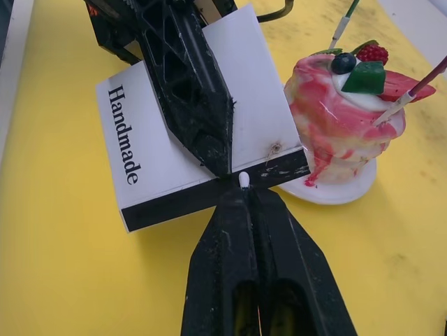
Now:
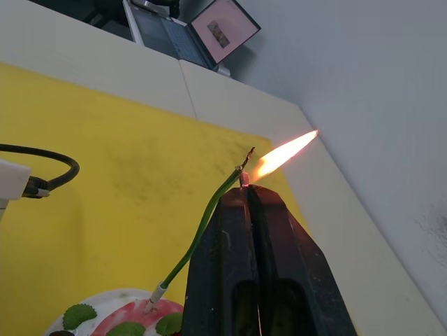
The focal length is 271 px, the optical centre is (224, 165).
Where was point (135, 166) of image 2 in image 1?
hidden
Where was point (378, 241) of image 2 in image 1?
out of view
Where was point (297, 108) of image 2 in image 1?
out of view
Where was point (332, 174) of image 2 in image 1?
[440, 26]
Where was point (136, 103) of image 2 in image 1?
out of view
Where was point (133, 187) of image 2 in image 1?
hidden
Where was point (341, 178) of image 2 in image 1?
out of view
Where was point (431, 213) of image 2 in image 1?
out of view
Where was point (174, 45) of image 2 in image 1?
out of view
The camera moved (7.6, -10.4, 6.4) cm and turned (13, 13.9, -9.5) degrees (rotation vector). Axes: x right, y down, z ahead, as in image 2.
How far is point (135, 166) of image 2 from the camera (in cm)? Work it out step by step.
In image 1: hidden, so can't triangulate
Depth ~ 31.5 cm
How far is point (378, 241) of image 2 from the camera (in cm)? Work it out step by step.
In image 1: out of view, so can't triangulate
Depth ~ 55.4 cm
